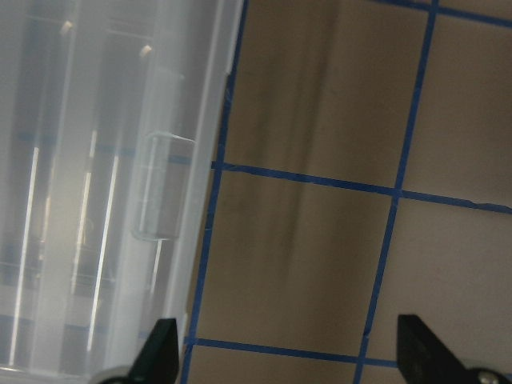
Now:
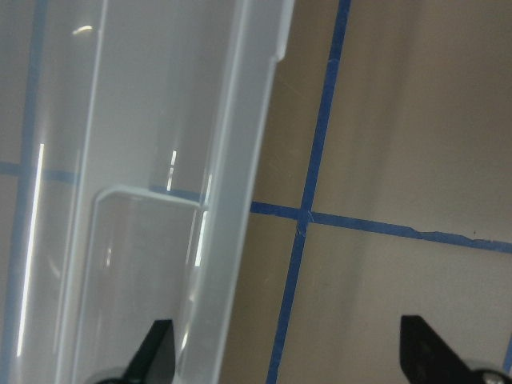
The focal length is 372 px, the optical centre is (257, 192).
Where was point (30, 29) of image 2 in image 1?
[225, 74]
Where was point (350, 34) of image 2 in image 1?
[427, 70]
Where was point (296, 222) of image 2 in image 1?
[391, 197]
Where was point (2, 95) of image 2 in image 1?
[206, 117]
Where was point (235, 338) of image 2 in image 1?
[349, 277]
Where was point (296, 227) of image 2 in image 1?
[391, 201]
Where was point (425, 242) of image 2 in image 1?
[479, 210]
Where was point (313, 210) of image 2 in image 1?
[403, 188]
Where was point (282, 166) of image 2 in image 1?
[382, 159]
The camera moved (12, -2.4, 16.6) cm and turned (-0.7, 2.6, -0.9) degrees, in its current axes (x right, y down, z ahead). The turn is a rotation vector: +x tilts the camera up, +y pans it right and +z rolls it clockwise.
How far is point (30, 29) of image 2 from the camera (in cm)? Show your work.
In image 1: (225, 74)
Lens distortion: small
Without the rotation = (225, 74) rotated by (0.7, -2.6, 0.9) degrees = (210, 68)
Shift in x = 210 − 30 = 180 px
Pixels from centre = 210 − 257 = -47 px
Depth = (focal length × move right − pixels from centre × move ahead) / shift = (372 × 12 − (-47) × 16.6) / 180 = (4464 − (-780.2)) / 180 = 5244.2 / 180 = 29.1 cm
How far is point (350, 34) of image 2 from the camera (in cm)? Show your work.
In image 1: (427, 70)
Lens distortion: small
Without the rotation = (427, 70) rotated by (0.7, -2.6, 0.9) degrees = (410, 70)
Shift in x = 410 − 350 = 60 px
Pixels from centre = 410 − 257 = 153 px
Depth = (focal length × move right − pixels from centre × move ahead) / shift = (372 × 12 − 153 × 16.6) / 60 = (4464 − 2539.8) / 60 = 1924.2 / 60 = 32.1 cm
